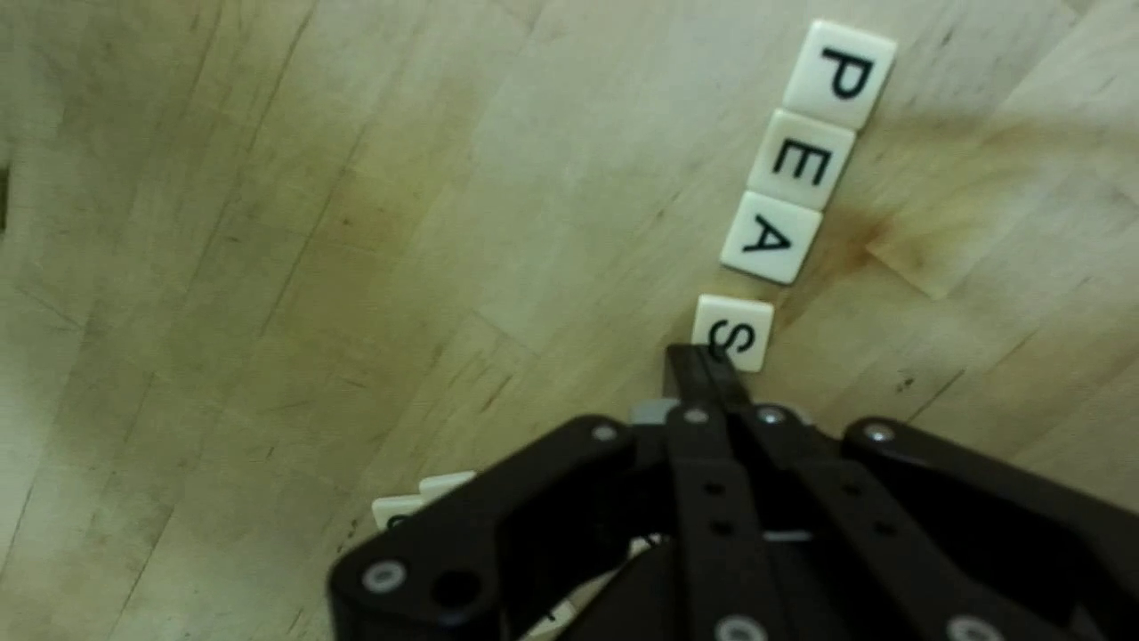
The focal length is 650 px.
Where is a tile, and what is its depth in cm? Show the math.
Pixel: (804, 148)
Edges: (788, 201), (813, 119)
Span in pixels = √((813 − 788)² + (201 − 119)²) = 86 px
Physical span ≈ 1.8 cm
Distance = focal length × physical span ÷ span in pixels = 650 × 1.8 ÷ 86 = 13.6 cm
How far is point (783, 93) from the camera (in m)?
0.15
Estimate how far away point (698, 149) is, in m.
0.15
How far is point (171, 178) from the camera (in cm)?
17.6
